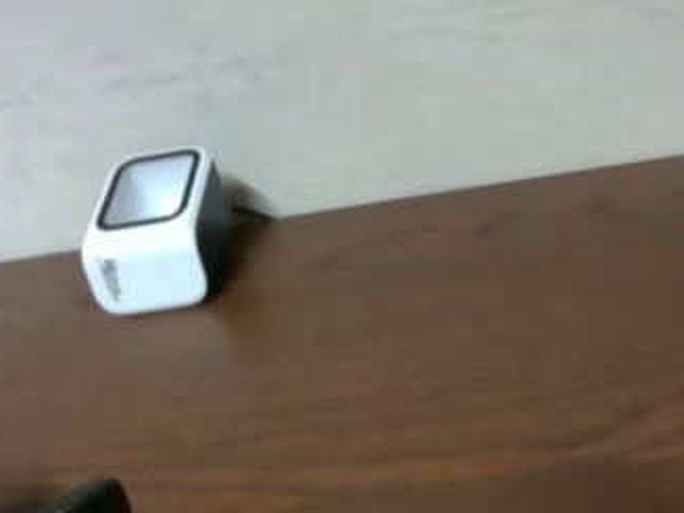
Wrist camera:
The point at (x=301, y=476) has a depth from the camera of 13.4 inches.
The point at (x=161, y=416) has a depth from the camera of 16.4 inches.
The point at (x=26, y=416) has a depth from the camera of 18.0 inches.
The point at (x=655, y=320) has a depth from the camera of 14.4 inches.
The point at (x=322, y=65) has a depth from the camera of 22.3 inches.
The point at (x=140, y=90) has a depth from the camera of 23.7 inches.
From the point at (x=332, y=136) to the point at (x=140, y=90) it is 6.3 inches.
